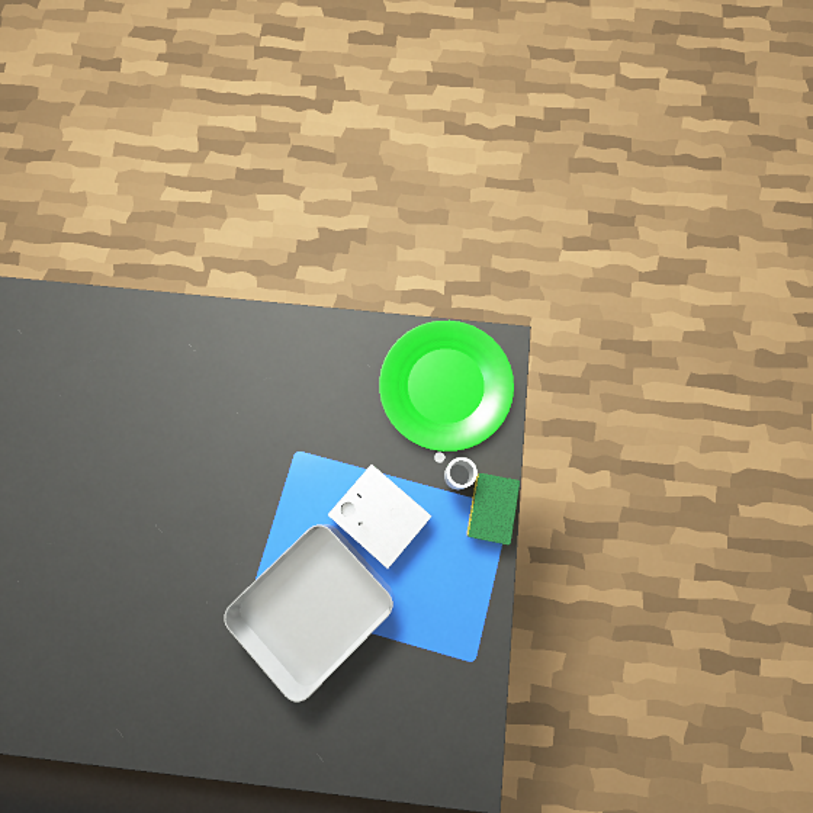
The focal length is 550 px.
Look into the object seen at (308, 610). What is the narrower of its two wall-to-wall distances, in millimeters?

190 mm

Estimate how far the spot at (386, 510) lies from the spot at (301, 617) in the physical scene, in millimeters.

245 mm

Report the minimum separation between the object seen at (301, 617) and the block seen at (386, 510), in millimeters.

12 mm

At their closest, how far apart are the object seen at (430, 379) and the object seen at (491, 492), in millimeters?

51 mm

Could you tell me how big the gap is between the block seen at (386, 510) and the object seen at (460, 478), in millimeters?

63 mm

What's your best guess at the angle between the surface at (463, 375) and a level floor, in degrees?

0 degrees

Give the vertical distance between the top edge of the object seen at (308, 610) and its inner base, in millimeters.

76 mm

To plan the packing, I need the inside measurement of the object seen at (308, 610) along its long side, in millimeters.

223 mm

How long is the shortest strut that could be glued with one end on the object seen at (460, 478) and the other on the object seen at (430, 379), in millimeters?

20 mm

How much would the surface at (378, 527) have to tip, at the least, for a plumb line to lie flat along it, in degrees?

90 degrees

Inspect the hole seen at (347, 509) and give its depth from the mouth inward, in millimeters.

18 mm

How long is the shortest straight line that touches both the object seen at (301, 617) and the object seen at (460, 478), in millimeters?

201 mm

